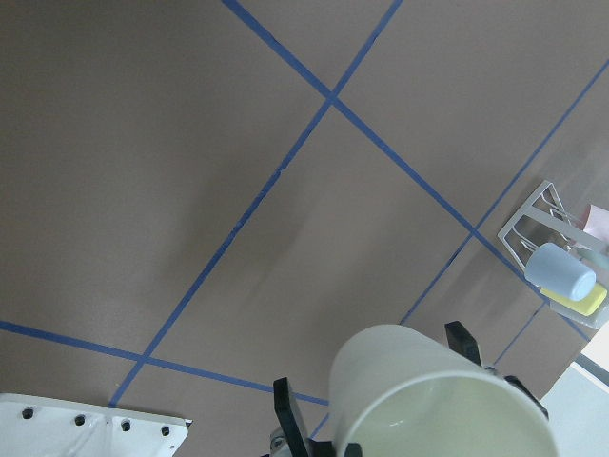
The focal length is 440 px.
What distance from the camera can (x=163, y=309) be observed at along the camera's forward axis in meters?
0.536

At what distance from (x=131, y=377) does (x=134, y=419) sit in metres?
0.065

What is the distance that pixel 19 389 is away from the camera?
1.613ft

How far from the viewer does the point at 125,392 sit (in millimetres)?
564

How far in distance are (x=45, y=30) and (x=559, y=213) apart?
85.4 centimetres

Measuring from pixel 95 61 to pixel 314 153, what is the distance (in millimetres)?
252

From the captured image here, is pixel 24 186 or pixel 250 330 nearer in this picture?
pixel 24 186

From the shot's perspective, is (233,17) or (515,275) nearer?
(233,17)

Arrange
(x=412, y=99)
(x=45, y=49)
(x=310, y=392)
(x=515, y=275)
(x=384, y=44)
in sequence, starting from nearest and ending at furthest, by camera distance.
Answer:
(x=45, y=49)
(x=384, y=44)
(x=412, y=99)
(x=310, y=392)
(x=515, y=275)

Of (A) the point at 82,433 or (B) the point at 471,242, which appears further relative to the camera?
(B) the point at 471,242

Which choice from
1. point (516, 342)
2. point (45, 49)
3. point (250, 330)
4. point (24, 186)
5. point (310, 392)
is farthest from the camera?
point (516, 342)

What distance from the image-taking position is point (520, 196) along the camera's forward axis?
78.0cm

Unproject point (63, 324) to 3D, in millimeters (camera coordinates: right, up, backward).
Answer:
(-264, -102, -483)

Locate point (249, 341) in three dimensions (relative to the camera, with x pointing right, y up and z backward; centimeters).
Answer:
(-7.8, -15.6, -62.7)

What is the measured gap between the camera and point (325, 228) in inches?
23.63

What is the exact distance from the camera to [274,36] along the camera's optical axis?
0.451m

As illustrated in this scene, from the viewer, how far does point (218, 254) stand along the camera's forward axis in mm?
537

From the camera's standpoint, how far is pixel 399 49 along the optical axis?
20.81 inches

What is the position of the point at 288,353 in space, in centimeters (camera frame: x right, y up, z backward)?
(-2.5, -18.8, -67.9)

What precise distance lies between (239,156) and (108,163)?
0.439 feet

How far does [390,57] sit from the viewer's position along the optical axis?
528 mm

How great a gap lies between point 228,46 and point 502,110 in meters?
0.433

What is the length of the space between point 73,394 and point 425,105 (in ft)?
1.871
